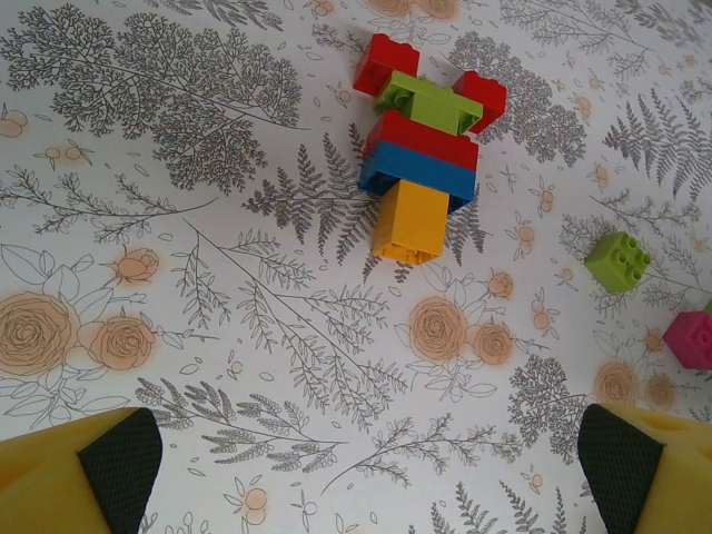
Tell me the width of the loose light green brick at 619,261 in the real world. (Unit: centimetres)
Just about 3.7 cm.
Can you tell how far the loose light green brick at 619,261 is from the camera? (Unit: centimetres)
Roughly 29.8 cm.
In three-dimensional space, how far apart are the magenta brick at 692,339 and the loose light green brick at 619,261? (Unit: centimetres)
The distance is about 8.5 cm.
